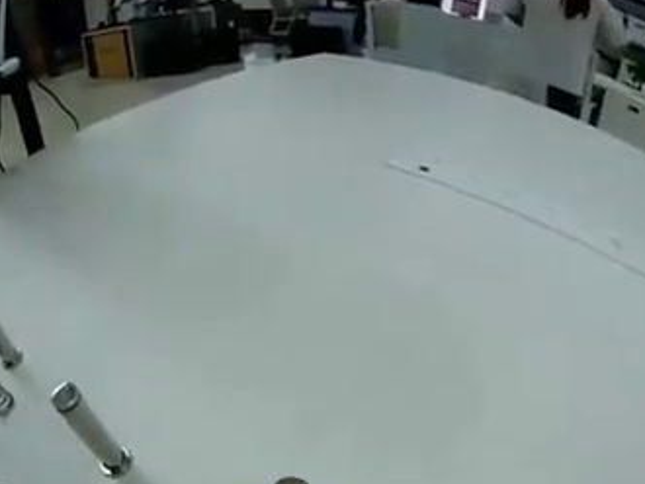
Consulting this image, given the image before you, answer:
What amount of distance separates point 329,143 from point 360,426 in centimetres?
35.7

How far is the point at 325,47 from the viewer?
4261 mm

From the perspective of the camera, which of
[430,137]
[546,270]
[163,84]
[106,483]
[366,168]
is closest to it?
[106,483]

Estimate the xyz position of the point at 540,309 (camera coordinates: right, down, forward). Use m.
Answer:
(0.155, 0.040, 0.261)

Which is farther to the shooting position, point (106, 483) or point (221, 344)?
point (221, 344)

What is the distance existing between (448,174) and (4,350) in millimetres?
423

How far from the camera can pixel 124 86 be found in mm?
4153

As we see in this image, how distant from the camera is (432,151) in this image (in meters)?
0.481

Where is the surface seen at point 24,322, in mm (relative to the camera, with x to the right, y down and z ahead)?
(-203, 47, 226)

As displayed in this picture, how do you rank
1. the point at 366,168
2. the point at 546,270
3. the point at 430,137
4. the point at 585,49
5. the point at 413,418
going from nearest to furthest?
the point at 413,418 → the point at 546,270 → the point at 366,168 → the point at 430,137 → the point at 585,49

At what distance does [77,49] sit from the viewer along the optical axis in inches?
183.47

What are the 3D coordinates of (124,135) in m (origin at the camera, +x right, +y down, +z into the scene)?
(-0.268, -0.159, 0.518)

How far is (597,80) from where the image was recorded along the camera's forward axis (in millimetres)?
2012

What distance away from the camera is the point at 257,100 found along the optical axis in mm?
628

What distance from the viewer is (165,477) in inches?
6.02

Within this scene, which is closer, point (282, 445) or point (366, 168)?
point (282, 445)

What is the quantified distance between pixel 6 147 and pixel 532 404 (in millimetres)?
3680

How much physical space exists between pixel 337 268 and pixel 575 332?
175mm

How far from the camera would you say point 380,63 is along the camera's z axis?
38.85 inches

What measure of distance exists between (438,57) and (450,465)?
1187 mm

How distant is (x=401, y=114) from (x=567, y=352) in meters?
0.452

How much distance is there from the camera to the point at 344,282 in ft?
0.892

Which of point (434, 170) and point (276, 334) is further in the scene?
point (434, 170)
